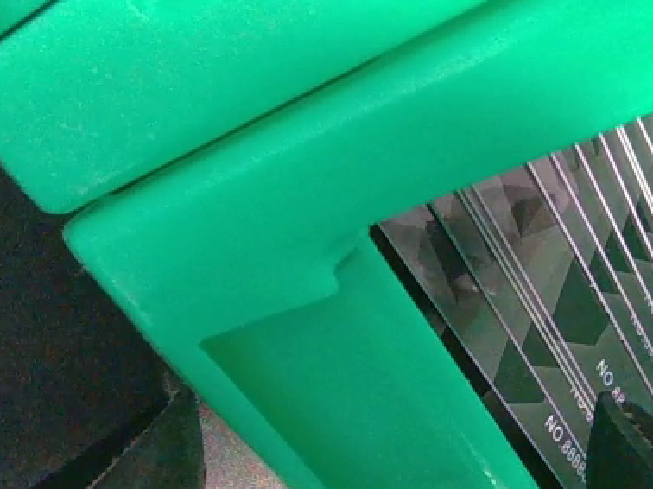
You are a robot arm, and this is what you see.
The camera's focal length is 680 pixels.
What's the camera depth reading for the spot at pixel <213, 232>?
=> 2.5 inches
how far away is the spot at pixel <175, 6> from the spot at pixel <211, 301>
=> 1.1 inches
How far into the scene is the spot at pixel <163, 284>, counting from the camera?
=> 2.7 inches
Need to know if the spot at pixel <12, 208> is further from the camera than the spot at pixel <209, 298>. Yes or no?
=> Yes
